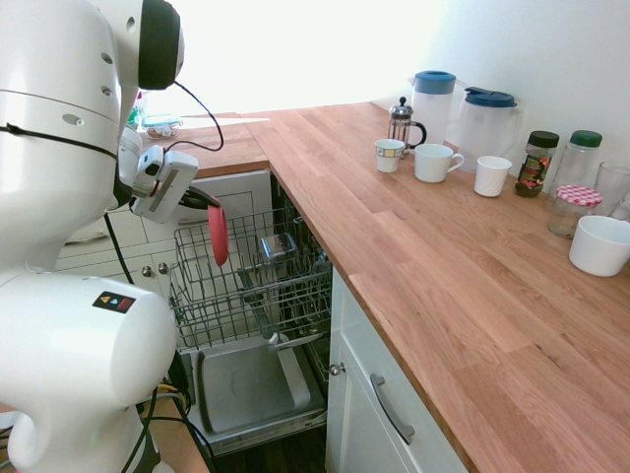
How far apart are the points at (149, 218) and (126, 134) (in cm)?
26.0
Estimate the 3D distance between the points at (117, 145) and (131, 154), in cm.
2.9
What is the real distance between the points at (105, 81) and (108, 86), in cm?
1.0
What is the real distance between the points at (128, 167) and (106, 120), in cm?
16.9
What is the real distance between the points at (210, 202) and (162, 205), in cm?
11.5
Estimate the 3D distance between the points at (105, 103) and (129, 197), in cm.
21.9
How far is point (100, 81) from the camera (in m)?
0.544
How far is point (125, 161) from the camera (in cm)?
74.3
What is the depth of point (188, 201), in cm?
96.1
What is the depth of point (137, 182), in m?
0.849
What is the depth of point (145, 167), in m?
0.844
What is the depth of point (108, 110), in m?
0.584
